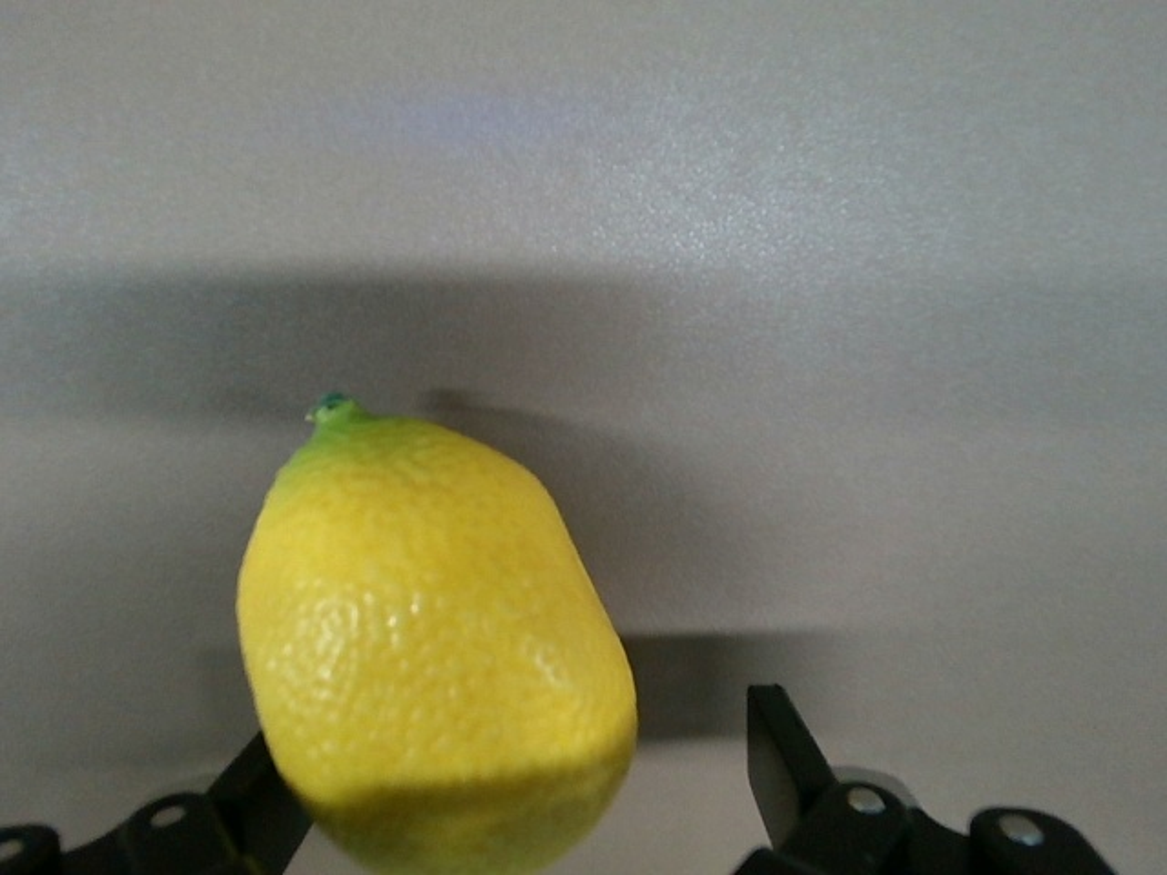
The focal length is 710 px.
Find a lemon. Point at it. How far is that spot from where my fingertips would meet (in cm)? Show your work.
Where the fingertips would meet: pixel (541, 697), depth ≈ 16.4 cm
Lemon: pixel (434, 660), depth ≈ 10.2 cm
Ahead = object depth − fingertip depth = 10.2 − 16.4 = -6.2 cm
Right of the fingertips ≈ -1.1 cm
Down from the fingertips ≈ -2.8 cm
Total distance = √(ahead² + right² + down²) = √((-6.2)² + (-1.1)² + (-2.8)²) = 6.9 cm
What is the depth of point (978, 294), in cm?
15.2
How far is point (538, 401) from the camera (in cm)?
15.5
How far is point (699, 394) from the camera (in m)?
0.156
